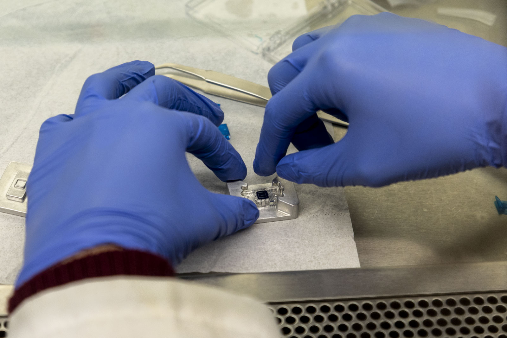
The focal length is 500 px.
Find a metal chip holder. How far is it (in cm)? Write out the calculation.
Location: (269, 198)
Edge pixels: (227, 185), (298, 207)
Size in the image = √((298 - 227)² + (207 - 185)²) = 74 px
True size ≈ 4.4 cm
Depth = focal length · true size / size in the image = 500 · 4.4 / 74 = 29.7 cm
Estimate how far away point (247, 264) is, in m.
0.277
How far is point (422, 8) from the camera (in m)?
0.435
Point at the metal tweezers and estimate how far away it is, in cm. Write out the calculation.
Location: (228, 87)
Edge pixels: (157, 66), (347, 122)
Size in the image = √((347 - 157)² + (122 - 66)²) = 198 px
True size ≈ 14.1 cm
Depth = focal length · true size / size in the image = 500 · 14.1 / 198 = 35.6 cm
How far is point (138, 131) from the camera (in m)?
0.249
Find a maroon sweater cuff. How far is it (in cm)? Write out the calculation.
Location: (92, 269)
Edge pixels: (15, 291), (163, 259)
Size in the image = √((163 - 15)² + (291 - 259)²) = 151 px
True size ≈ 6.3 cm
Depth = focal length · true size / size in the image = 500 · 6.3 / 151 = 20.9 cm
